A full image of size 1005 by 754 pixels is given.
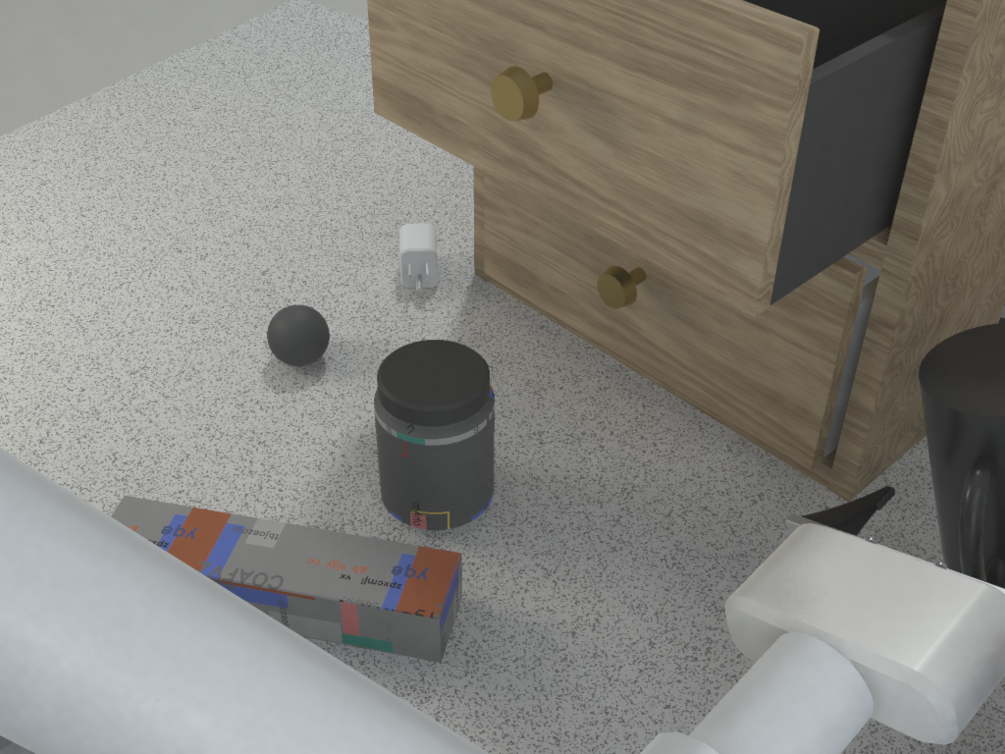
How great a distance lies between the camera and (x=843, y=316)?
2.238 feet

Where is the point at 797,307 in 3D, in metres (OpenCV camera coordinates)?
(0.169, -0.040, 0.704)

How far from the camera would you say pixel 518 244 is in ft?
2.858

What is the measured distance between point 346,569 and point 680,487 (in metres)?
0.224

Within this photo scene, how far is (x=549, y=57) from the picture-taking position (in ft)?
2.054

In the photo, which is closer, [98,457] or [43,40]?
[98,457]

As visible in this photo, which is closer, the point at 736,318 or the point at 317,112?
the point at 736,318

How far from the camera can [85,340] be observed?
87.9 centimetres

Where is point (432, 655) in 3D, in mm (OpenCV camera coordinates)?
(-38, 149, 659)

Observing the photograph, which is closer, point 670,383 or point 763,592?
point 763,592

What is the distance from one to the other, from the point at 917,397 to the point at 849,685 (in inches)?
12.35

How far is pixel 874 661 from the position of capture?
48.9 centimetres

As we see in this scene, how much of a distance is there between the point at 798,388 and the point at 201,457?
1.229 feet

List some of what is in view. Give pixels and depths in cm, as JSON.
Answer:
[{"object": "box", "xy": [315, 575], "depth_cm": 66.0}, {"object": "charger", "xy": [418, 256], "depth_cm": 91.2}]

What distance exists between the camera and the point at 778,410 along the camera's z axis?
2.469ft

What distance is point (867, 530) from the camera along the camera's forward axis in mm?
741

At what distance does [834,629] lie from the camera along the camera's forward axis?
506 mm

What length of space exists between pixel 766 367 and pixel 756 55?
0.256 metres
